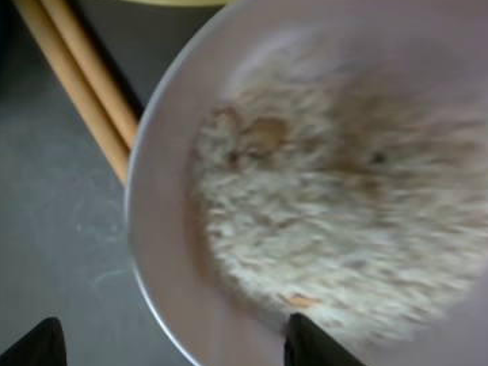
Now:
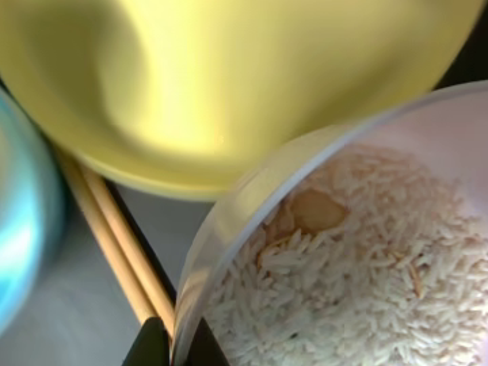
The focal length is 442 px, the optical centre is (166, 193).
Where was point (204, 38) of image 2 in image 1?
out of view
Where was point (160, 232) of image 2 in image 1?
[132, 54]
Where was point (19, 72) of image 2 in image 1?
out of view
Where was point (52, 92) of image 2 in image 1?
out of view
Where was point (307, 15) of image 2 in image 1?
out of view
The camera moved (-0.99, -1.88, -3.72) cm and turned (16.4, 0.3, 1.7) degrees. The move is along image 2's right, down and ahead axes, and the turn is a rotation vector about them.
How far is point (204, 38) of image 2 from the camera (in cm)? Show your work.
Match in image 1: out of view, so can't triangulate
Depth ~ 17.3 cm
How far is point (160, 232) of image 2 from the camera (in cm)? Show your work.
Match in image 1: (132, 54)
Lens distortion: small
Without the rotation = (132, 54) rotated by (-16.4, -0.3, -1.7) degrees = (129, 186)
Parallax in y = 186 - 232 = -46 px
Pixels from centre = 186 - 193 = -7 px
Depth = (focal length * move down - pixels from centre * move ahead) / parallax = (442 * (-1.88) - (-7) * (-3.72)) / (-46) = (-830.96 - 26.04) / (-46) = -857 / (-46) = 18.6 cm
